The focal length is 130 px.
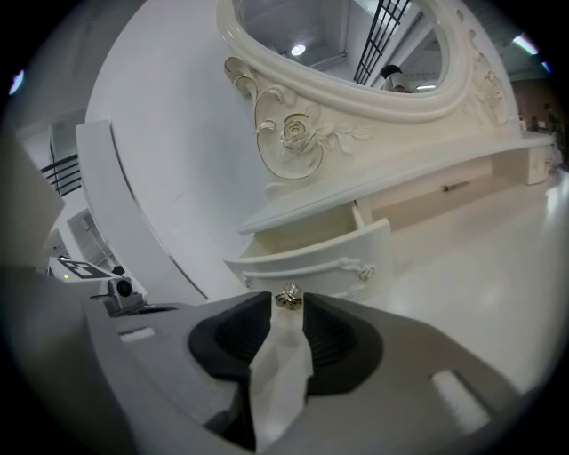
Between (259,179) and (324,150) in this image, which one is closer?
(324,150)

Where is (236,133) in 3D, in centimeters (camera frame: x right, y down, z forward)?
(-11.9, -22.6, 27.7)

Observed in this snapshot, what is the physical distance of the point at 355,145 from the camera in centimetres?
20.0

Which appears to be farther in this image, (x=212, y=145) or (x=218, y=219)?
(x=218, y=219)

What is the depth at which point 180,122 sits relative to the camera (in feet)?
0.941

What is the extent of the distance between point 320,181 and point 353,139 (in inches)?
3.87

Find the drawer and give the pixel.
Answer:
(311, 259)

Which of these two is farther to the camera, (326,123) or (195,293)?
(195,293)

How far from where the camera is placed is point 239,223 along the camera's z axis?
1.319 ft

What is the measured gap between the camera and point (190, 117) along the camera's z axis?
276 millimetres

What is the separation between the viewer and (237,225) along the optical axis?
407 millimetres

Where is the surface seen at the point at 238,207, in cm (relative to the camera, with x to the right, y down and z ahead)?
(-13.4, -5.7, 37.6)

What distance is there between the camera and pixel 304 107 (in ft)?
0.624

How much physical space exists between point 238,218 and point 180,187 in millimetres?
263

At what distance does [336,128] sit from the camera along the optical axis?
0.196 meters

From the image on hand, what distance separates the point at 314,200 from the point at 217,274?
63.1 centimetres

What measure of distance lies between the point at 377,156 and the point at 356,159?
0.126 feet

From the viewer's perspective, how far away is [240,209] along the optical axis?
377 mm
